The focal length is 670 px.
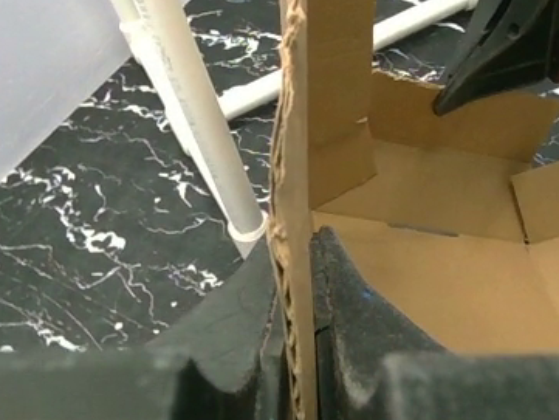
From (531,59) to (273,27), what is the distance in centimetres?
43.1

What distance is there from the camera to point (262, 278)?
0.353ft

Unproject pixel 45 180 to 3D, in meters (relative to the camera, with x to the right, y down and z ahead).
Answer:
(-0.245, -0.032, 0.719)

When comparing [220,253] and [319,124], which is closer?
[319,124]

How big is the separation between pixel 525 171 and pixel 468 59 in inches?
4.86

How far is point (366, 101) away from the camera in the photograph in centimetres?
41.9

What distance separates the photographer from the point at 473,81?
0.434 meters

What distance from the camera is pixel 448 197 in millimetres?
490

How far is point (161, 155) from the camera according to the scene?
2.289ft

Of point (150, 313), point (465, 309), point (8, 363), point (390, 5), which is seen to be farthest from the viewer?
point (390, 5)

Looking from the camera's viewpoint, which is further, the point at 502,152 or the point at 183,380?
the point at 502,152

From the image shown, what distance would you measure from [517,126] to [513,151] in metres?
0.025

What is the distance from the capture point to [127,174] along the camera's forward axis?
69.4 centimetres

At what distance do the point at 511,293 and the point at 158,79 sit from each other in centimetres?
46.0

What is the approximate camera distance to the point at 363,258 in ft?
1.535

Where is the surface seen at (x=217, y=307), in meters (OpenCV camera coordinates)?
(-0.008, 0.014, 0.096)

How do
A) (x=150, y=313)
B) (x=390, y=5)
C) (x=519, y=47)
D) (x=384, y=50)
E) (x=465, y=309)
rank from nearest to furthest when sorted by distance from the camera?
(x=519, y=47)
(x=465, y=309)
(x=150, y=313)
(x=384, y=50)
(x=390, y=5)

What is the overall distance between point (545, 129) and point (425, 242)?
0.405 ft

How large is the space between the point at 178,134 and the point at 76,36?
0.665 ft

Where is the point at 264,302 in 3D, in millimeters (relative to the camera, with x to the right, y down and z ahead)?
(-2, 13, 97)

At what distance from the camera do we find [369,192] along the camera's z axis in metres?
0.480

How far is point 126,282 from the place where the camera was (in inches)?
23.69

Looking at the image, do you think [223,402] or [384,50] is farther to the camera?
[384,50]
